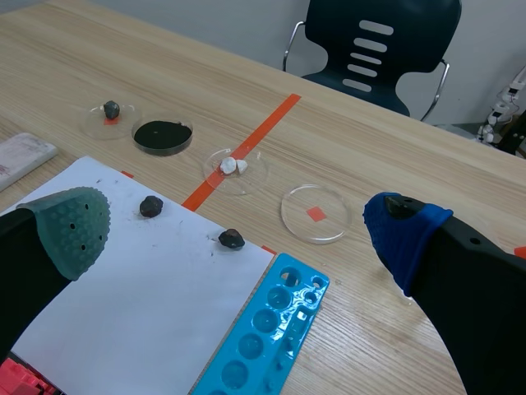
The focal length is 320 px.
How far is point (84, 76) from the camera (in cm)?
57.3
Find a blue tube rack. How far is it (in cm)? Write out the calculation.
Location: (266, 337)
Endpoints: (236, 321), (295, 358)
Span in the image = √((295 − 236)² + (358 − 321)²) = 70 px
Actual span ≈ 5.4 cm
Distance = focal length × actual span ÷ span in the image = 320 × 5.4 ÷ 70 = 24.7 cm
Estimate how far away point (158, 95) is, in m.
0.555
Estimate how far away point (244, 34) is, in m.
1.299
